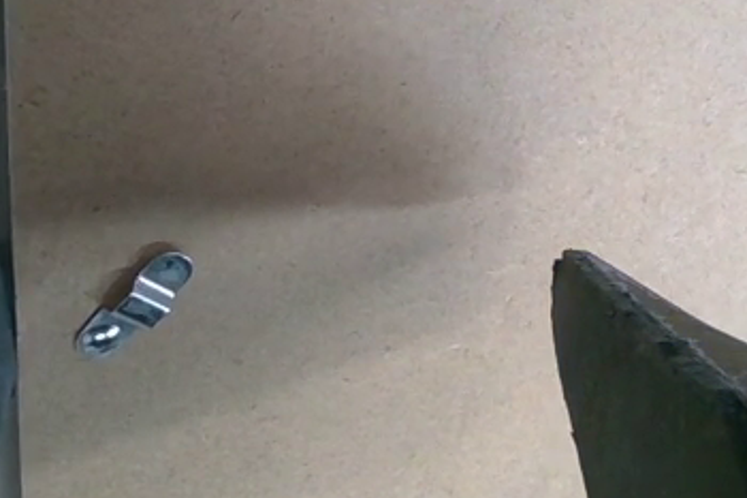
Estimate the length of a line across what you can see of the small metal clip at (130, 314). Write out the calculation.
Actual size ~ 2.3 cm
Opposite edges: (87, 356), (189, 258)
Size in the image = sqrt((189 - 87)**2 + (356 - 258)**2) = 141 px
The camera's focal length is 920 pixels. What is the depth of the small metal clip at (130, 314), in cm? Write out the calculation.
Depth = focal length * actual size / size in the image = 920 * 2.3 / 141 = 15.0 cm
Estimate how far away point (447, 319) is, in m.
0.18
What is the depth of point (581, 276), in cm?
13.1
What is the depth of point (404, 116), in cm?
14.9
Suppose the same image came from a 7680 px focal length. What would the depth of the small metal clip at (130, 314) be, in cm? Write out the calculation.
Depth = focal length * actual size / size in the image = 7680 * 2.3 / 141 = 125.3 cm
